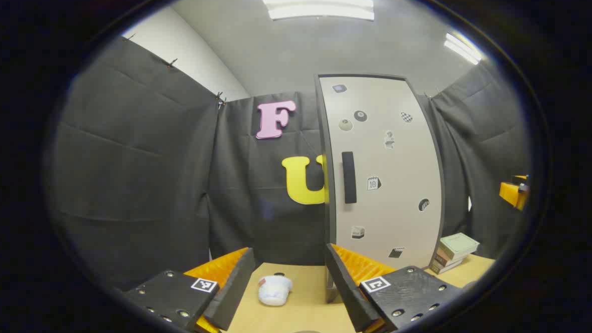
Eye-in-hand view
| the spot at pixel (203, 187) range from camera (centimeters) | 94.2 |
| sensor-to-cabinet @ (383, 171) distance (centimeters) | 41.6 |
